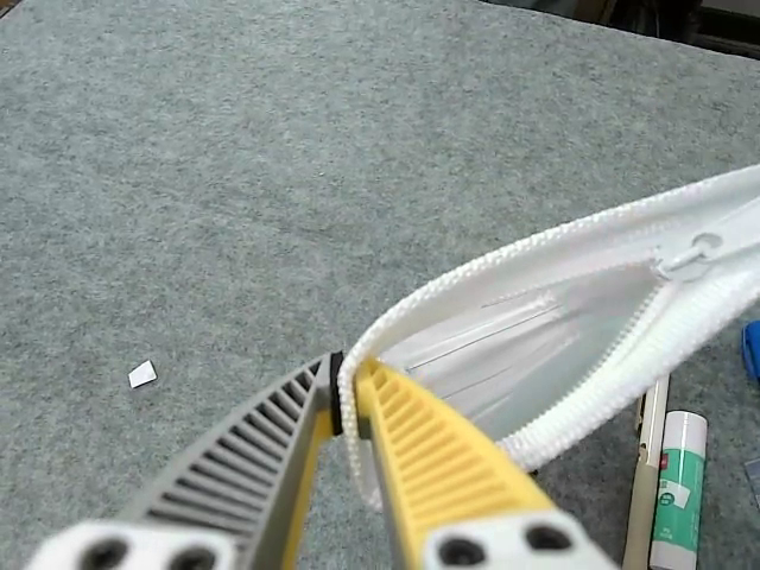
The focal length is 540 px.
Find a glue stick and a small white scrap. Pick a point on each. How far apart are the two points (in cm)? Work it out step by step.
Glue stick: pixel (684, 438), depth ≈ 28.8 cm
Small white scrap: pixel (144, 374), depth ≈ 31.8 cm
Difference in the image plane ≈ 30.2 cm
Depth difference = 31.8 − 28.8 = 3.0 cm
Total distance = √(difference in the image plane² + depth difference²) = √(30.2² + 3.0²) = 30.3 cm
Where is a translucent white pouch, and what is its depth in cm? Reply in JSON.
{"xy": [550, 331], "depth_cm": 15.2}
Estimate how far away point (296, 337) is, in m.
0.329
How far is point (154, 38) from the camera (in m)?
0.454
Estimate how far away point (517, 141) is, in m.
0.406
